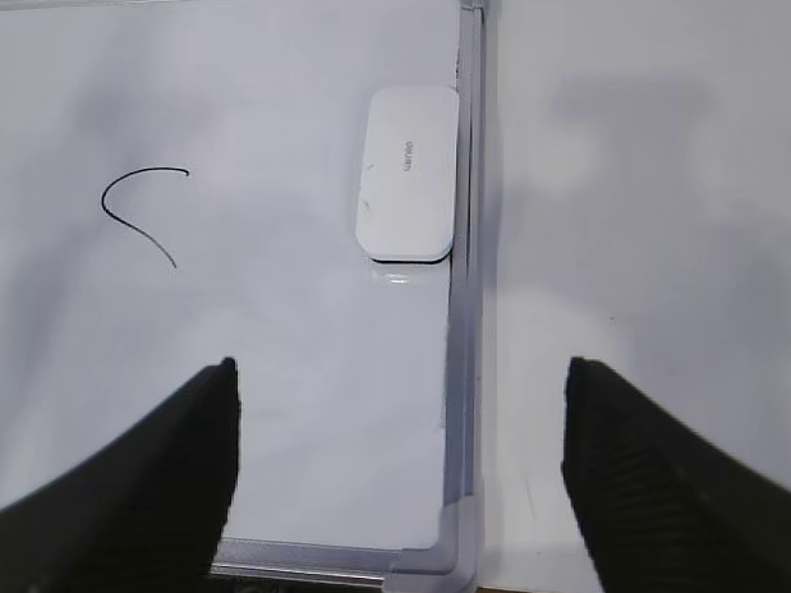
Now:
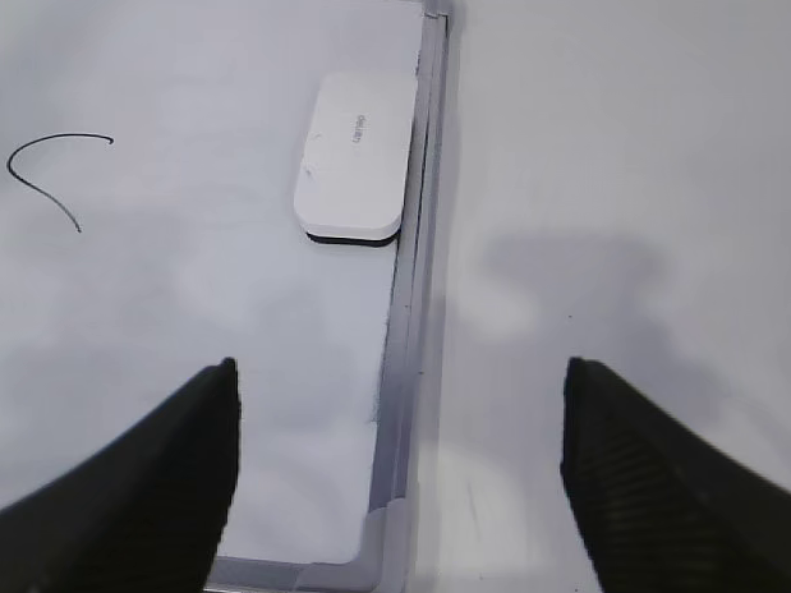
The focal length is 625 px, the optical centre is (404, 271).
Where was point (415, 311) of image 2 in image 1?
[471, 322]
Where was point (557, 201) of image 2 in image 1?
[597, 200]
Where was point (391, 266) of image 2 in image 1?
[447, 282]
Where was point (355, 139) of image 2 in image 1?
[406, 168]
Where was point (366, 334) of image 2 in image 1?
[429, 348]
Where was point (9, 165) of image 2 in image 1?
[103, 204]
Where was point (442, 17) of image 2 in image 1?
[478, 9]
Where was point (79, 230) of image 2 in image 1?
[175, 267]
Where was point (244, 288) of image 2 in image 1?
[321, 310]
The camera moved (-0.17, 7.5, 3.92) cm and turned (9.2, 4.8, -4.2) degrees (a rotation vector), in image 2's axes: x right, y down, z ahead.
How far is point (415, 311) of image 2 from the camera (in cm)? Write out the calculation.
Match in image 1: (471, 322)
Lens distortion: small
Without the rotation = (471, 322) rotated by (-9.2, -4.8, 4.2) degrees = (412, 428)
Shift in y = 428 - 311 = 117 px
Pixels from centre = 428 - 271 = 157 px
Depth = (focal length · move down - pixels from centre · move ahead) / shift = (625 · 7.5 - 157 · 3.92) / 117 = (4687.5 - 615.44) / 117 = 4072.06 / 117 = 34.8 cm
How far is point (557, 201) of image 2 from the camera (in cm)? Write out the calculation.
Match in image 1: (597, 200)
Lens distortion: small
Without the rotation = (597, 200) rotated by (-9.2, -4.8, 4.2) degrees = (541, 313)
Shift in y = 313 - 201 = 112 px
Pixels from centre = 313 - 271 = 42 px
Depth = (focal length · move down - pixels from centre · move ahead) / shift = (625 · 7.5 - 42 · 3.92) / 112 = (4687.5 - 164.64) / 112 = 4522.86 / 112 = 40.4 cm
